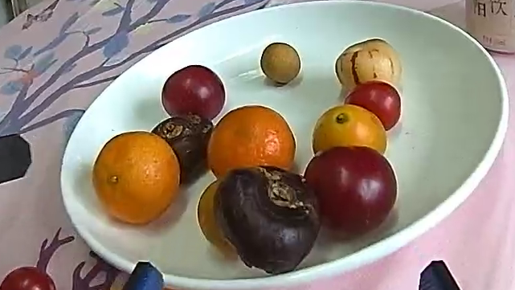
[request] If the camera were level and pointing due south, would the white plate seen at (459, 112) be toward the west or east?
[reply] west
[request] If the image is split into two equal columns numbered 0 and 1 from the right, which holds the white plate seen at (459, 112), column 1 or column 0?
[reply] column 0
